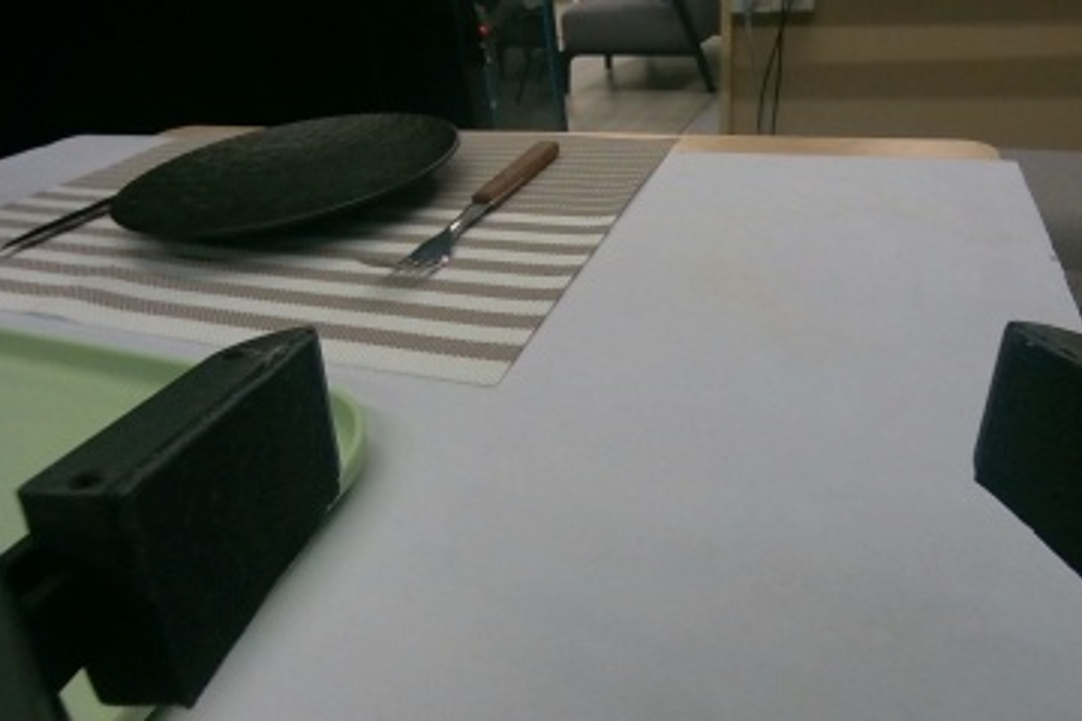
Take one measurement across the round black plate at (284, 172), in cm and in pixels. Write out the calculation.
True size ≈ 20.3 cm
Edge pixels: (112, 218), (454, 133)
Size in the image = √((454 − 112)² + (218 − 133)²) = 352 px
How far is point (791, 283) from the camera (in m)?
0.285
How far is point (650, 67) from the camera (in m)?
3.776
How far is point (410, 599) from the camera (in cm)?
17.1
